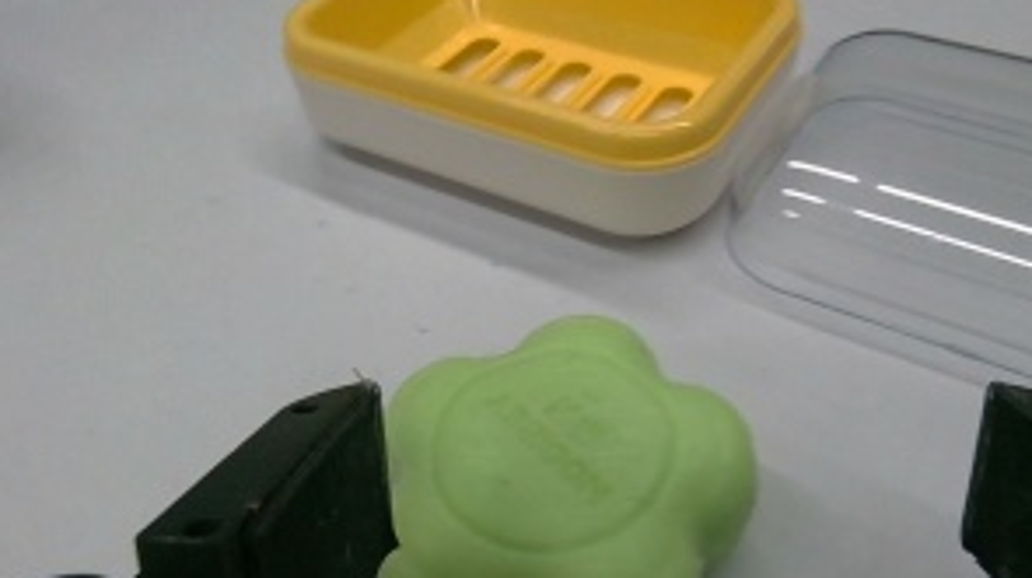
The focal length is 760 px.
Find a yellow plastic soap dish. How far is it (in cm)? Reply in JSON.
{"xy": [603, 96], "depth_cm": 23.5}
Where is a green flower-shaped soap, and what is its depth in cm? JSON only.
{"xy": [571, 464], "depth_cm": 11.8}
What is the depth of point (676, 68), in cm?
23.5
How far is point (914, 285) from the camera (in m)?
0.19
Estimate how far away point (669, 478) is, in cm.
11.7
